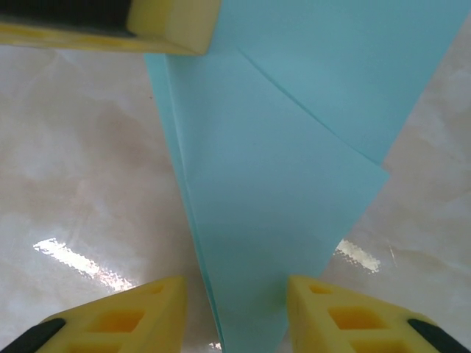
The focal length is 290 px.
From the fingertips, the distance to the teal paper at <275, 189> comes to 35 millimeters.
